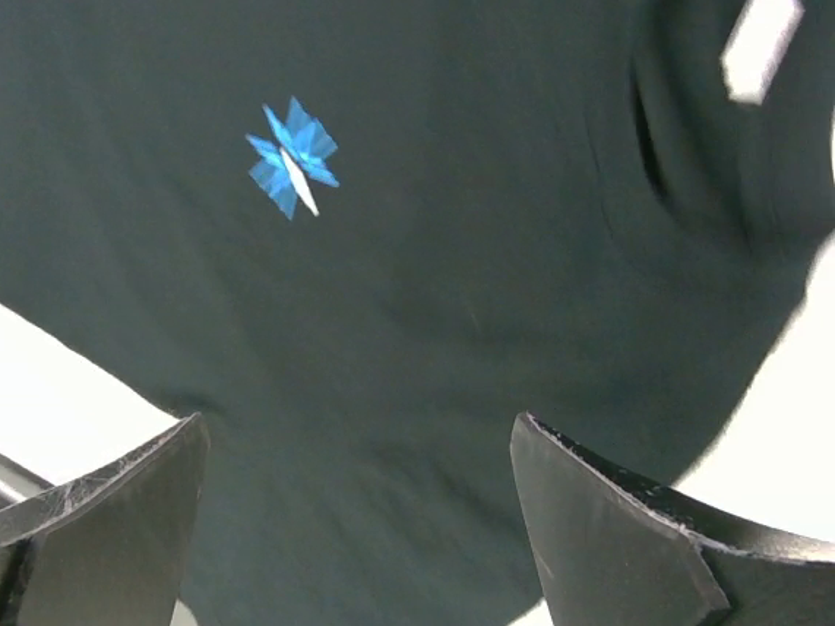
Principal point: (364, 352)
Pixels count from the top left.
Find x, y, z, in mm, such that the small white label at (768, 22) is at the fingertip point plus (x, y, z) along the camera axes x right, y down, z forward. (147, -139, 55)
